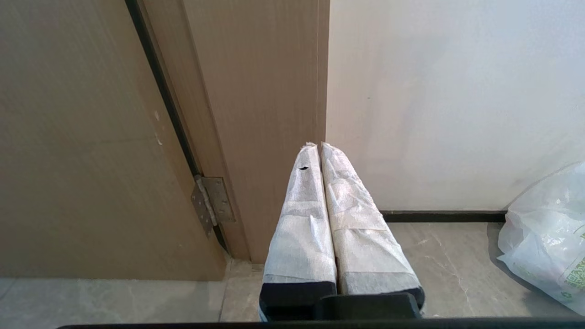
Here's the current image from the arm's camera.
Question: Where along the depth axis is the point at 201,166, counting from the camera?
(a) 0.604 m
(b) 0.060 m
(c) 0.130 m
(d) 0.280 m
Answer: a

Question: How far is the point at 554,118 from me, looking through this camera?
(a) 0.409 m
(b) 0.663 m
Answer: b

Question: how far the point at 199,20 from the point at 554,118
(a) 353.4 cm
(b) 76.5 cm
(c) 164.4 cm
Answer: b

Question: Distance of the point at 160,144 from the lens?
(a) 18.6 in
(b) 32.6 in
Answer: a

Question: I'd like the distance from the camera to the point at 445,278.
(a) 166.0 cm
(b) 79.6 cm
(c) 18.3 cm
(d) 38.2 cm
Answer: b

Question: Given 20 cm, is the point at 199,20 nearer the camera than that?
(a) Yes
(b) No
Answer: b

